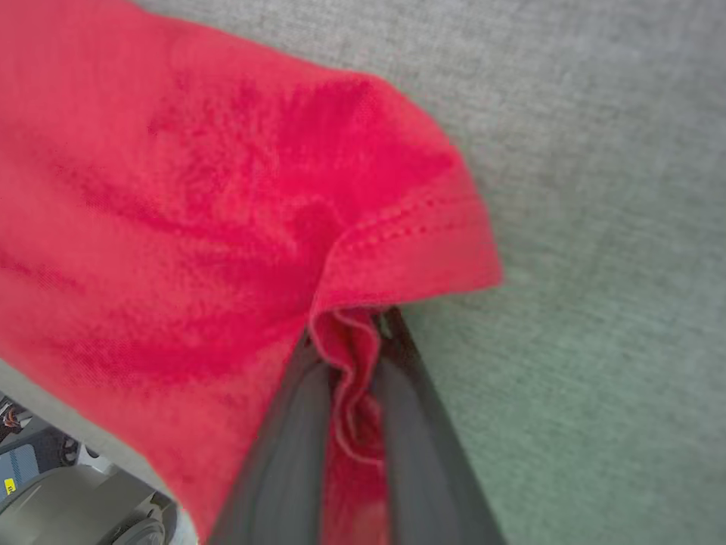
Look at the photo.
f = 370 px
**Between point x=38, y=403 and point x=237, y=86, which is at greater depth?**
point x=38, y=403

**does point x=202, y=235 sit further than 200 millimetres away from the lens
Write 1 for yes and 0 for no.**
0

**distance camera point x=591, y=260
I need it in millimetres. Number only.**
82

**Checking: how far is point x=686, y=464 from my camera right now? I need it in millimetres. Number only.**
86

**distance from point x=422, y=94 to point x=686, y=464? I need it in millimetres. Number only.**
105

**Is point x=422, y=94 less than 100 millimetres away from where the picture was taken? Write 1 for yes and 0 for no.**
1

**depth of point x=639, y=60
I need it in millimetres. Number only.**
74

